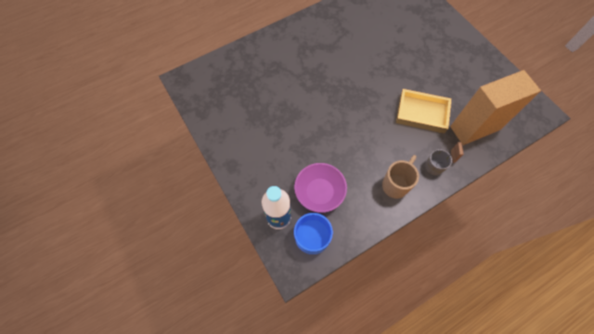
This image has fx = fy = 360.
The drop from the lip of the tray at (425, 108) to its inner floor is 2.0 centimetres.
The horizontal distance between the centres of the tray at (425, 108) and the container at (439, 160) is 16.7 centimetres.
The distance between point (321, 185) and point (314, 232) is 12.8 centimetres.
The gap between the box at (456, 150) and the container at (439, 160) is 2.4 centimetres.
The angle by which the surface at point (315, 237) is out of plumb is 90°.
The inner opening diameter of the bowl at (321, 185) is 12.5 centimetres.
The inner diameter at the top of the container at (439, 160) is 5.2 centimetres.
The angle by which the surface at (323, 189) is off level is 0°.
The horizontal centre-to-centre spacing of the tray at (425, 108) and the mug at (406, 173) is 24.2 centimetres.
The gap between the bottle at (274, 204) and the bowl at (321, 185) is 3.1 centimetres.
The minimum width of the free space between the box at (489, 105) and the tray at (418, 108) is 1.3 centimetres.
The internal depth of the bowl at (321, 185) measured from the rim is 3.3 centimetres.
